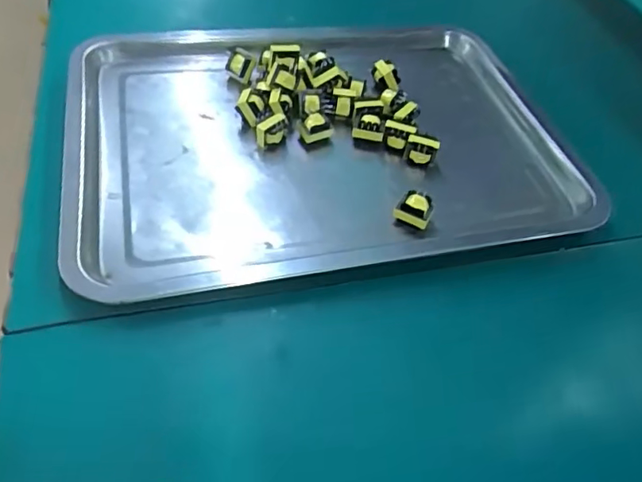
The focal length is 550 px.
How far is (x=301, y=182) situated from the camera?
1.375 ft

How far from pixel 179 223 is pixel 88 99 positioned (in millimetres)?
153

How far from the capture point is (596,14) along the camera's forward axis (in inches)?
50.73

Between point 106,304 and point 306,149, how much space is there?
19.8cm

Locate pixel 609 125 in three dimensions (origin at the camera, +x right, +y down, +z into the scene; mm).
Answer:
(791, -317, 1507)

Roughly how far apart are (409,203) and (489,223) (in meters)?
0.059

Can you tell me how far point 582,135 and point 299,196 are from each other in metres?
1.386

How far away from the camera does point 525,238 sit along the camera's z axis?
37.3 centimetres

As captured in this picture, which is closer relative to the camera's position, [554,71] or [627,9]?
[627,9]

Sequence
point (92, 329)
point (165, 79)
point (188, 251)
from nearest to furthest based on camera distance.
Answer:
point (92, 329) < point (188, 251) < point (165, 79)

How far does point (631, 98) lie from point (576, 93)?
0.131m

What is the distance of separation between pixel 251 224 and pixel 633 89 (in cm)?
137.6

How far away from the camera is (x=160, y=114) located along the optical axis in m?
0.451

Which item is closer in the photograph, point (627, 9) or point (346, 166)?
point (346, 166)

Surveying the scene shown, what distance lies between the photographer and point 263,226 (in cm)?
38.6

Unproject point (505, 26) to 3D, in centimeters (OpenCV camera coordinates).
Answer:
(46.7, -54.1, 139.0)

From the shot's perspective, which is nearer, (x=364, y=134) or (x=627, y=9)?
(x=364, y=134)

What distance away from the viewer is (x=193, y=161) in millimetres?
423

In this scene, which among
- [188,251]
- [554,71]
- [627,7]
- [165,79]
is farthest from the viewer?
[554,71]

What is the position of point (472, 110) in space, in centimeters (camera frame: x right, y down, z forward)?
(13.8, -11.8, 50.1)

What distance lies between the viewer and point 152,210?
0.384 m

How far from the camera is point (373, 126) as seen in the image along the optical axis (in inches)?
17.16

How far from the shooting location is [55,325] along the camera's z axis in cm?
32.3
